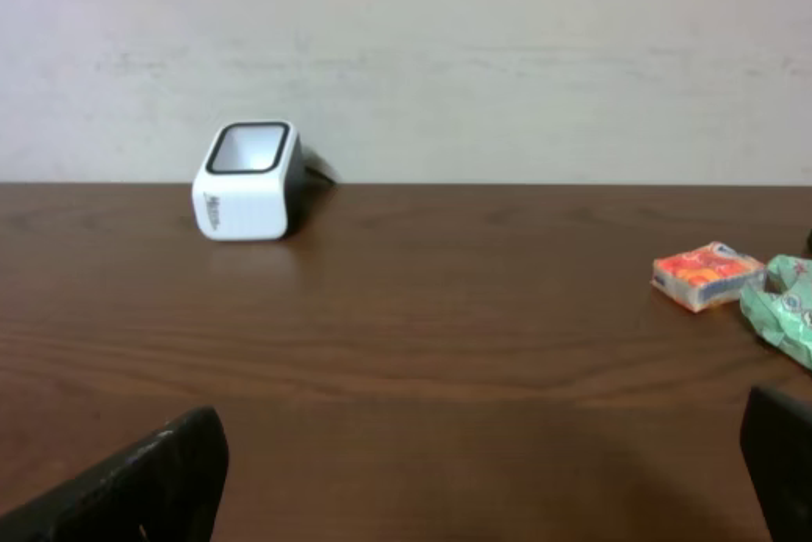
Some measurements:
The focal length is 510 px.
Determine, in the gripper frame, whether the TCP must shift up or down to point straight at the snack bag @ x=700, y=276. down
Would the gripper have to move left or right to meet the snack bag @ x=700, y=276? right
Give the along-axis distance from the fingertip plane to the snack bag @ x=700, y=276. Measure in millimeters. roughly 280 mm
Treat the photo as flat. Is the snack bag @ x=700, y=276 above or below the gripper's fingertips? above
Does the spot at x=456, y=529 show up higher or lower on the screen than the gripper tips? lower
